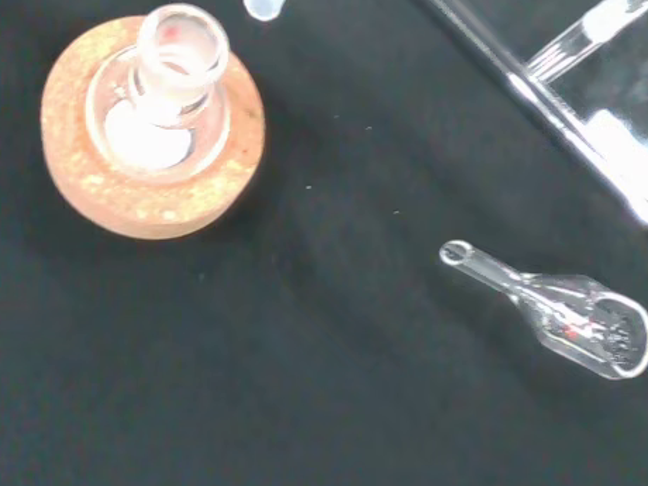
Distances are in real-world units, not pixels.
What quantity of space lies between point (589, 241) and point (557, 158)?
42 mm

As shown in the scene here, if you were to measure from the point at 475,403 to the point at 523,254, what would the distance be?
2.86 inches

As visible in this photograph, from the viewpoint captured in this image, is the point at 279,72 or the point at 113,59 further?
the point at 279,72

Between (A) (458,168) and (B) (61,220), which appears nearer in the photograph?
(B) (61,220)

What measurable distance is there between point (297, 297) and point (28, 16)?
0.495ft

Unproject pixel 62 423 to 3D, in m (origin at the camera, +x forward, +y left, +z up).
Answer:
(0.318, 0.095, -0.066)

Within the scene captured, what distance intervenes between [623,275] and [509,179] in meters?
0.07

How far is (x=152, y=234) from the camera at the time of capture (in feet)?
1.08

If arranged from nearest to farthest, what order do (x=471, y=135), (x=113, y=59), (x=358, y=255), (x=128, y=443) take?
(x=113, y=59) → (x=128, y=443) → (x=358, y=255) → (x=471, y=135)

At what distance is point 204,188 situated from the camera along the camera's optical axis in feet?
1.05

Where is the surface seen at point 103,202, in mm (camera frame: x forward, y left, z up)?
(305, 76, 14)

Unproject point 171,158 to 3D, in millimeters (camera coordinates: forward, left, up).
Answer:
(310, 54, 30)

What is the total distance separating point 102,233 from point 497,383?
17.8cm

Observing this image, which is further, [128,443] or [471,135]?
[471,135]

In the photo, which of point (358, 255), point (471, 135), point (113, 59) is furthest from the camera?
point (471, 135)

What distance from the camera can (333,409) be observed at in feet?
1.14

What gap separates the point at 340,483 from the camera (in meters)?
0.34

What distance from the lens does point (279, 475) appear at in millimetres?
337

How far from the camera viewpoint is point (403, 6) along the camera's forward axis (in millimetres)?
396

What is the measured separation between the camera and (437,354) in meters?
0.37

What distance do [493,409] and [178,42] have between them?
204 mm

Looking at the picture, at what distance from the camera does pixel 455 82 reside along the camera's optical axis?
396mm

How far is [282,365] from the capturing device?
1.135 feet
